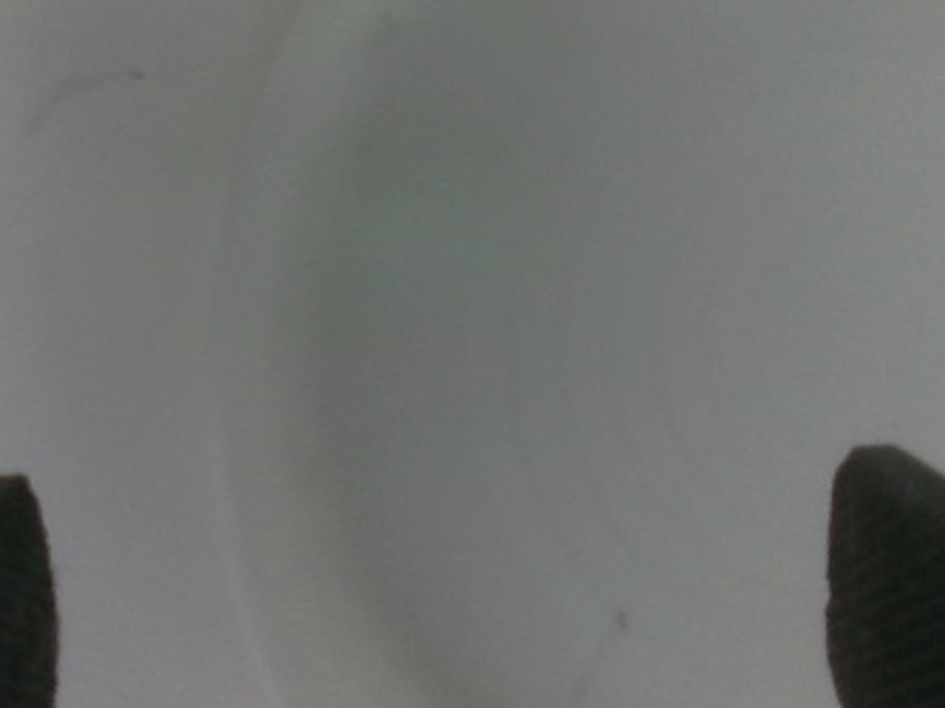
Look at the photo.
Operator: TCP to the white bowl at pixel 802,210, side/vertical/depth components?
a: 5.4 centimetres right, then 0.9 centimetres up, then 7.5 centimetres forward
b: 5.4 centimetres left, then 0.9 centimetres up, then 7.5 centimetres forward
Robot: a
